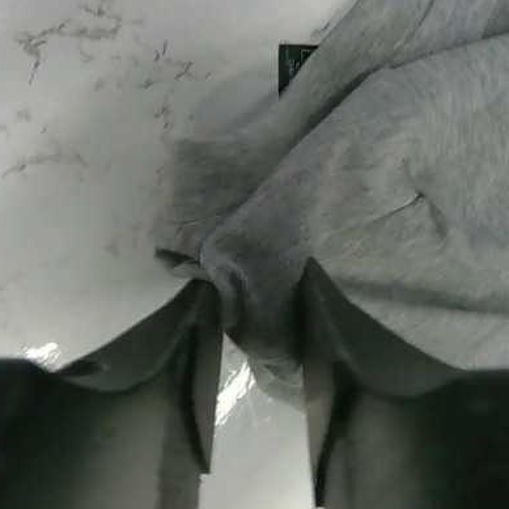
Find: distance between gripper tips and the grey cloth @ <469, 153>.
~0.081 m
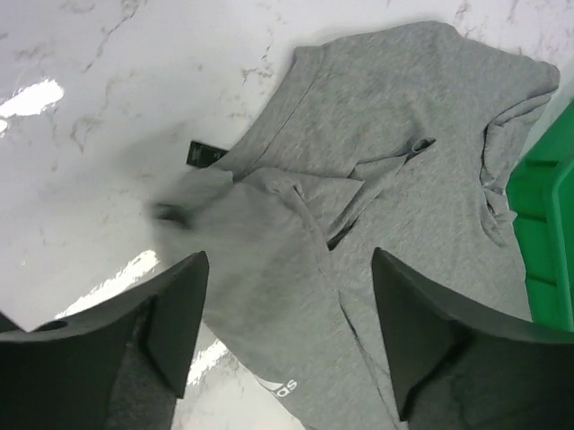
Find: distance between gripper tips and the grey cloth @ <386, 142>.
~0.207 m
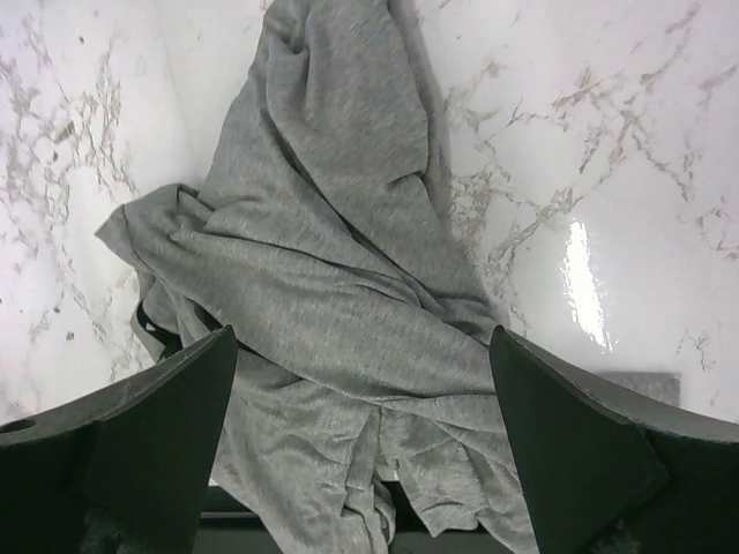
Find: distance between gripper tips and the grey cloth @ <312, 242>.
~0.105 m
